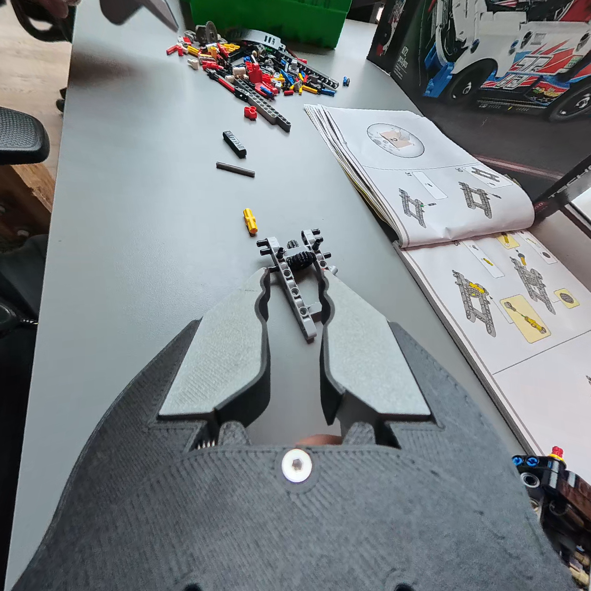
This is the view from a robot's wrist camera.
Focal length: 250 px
Between pixel <289, 28> and pixel <101, 431>, the lens is nearest to pixel <101, 431>.
From where the picture was taken, pixel <577, 525> is about 11 centimetres away.
Measured from the camera, pixel <558, 178> is 27 centimetres away.
The z-distance from the camera to pixel <350, 121> is 35 centimetres.
From the viewpoint of this photo, pixel <99, 312> is 16 centimetres away.
The estimated depth of pixel <511, 433> from the camera is 18 centimetres.
